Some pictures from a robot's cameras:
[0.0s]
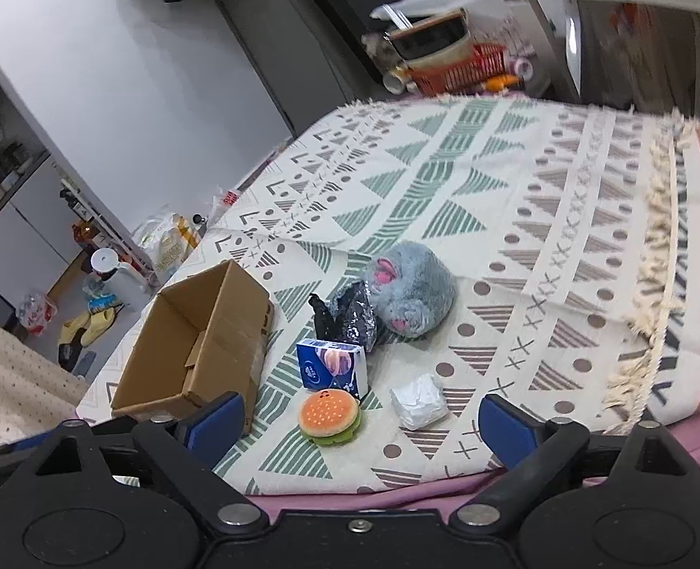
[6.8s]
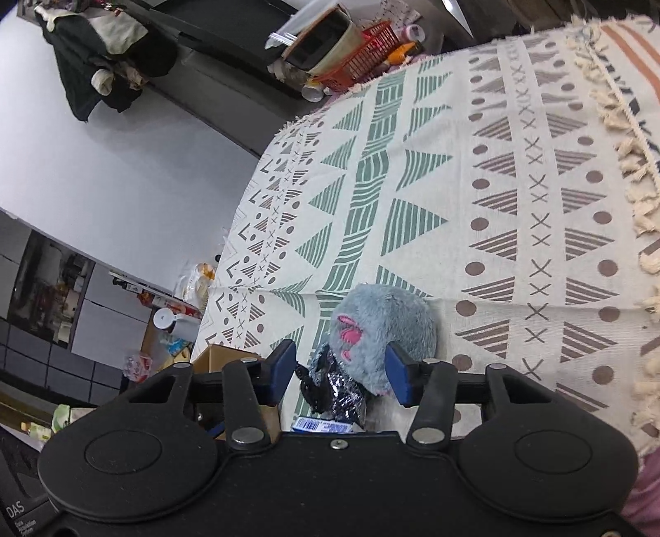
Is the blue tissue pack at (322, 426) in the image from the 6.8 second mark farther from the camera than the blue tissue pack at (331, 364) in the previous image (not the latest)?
no
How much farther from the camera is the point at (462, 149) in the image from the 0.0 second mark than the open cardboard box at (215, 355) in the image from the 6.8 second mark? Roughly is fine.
0.25 m
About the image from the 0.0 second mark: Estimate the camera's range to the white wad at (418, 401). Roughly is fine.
0.33 m
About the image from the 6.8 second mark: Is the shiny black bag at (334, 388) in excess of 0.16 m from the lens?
yes
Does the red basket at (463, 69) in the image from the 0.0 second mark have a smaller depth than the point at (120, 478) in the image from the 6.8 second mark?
no
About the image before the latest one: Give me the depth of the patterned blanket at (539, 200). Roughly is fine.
0.46 m
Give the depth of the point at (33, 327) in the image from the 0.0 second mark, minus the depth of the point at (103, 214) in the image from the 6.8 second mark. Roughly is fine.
0.85 m
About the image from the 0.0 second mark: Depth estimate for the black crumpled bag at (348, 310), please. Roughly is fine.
0.42 m
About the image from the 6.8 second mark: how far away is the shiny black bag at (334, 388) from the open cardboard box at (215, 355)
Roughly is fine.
0.18 m
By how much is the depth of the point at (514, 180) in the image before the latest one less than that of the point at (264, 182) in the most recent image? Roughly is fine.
0.16 m
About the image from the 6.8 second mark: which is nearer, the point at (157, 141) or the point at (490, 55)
the point at (490, 55)
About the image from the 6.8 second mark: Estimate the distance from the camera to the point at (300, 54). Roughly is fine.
0.50 m
